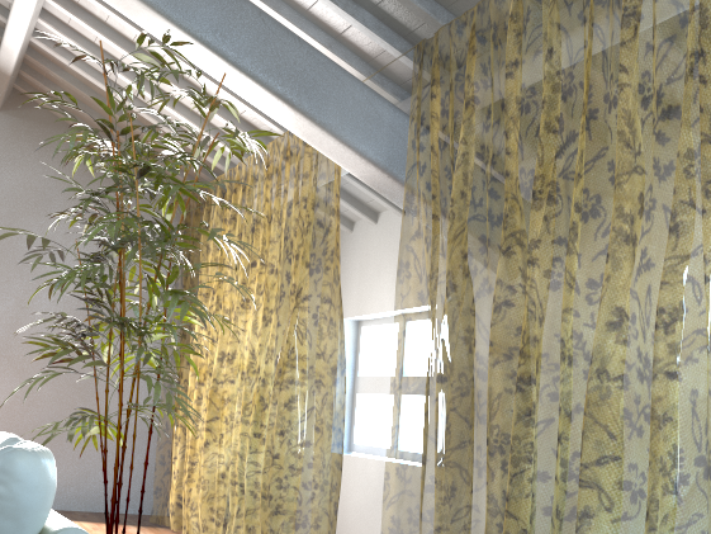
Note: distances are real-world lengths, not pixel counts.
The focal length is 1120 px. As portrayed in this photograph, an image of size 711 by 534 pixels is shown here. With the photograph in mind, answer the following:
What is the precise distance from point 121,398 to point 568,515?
18.1 feet

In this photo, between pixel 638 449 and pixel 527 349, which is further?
pixel 527 349

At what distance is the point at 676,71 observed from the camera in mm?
9056

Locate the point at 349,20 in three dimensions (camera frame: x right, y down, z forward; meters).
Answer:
(-0.03, -1.15, 5.32)

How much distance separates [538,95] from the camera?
33.9 feet

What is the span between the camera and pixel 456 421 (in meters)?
15.0

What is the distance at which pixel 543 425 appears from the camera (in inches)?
386

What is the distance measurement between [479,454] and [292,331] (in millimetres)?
12130

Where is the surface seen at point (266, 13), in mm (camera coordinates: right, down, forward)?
(-408, -1159, 5161)

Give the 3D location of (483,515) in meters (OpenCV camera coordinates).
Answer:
(1.13, 2.21, 10.10)

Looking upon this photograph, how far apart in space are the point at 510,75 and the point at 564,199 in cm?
602

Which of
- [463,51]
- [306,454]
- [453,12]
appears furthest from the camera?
[306,454]

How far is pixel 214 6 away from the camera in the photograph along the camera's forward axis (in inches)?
199

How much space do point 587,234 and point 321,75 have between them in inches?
196

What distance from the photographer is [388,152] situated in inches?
209

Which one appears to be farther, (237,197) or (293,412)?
(237,197)

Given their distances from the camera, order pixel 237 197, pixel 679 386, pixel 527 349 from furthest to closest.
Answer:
pixel 237 197 → pixel 527 349 → pixel 679 386

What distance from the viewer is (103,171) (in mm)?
9300

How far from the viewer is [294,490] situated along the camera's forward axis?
1923cm

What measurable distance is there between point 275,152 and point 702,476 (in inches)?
257

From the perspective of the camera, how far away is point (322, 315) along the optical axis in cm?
1771

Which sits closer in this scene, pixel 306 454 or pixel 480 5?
pixel 480 5

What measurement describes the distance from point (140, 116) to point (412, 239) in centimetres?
466
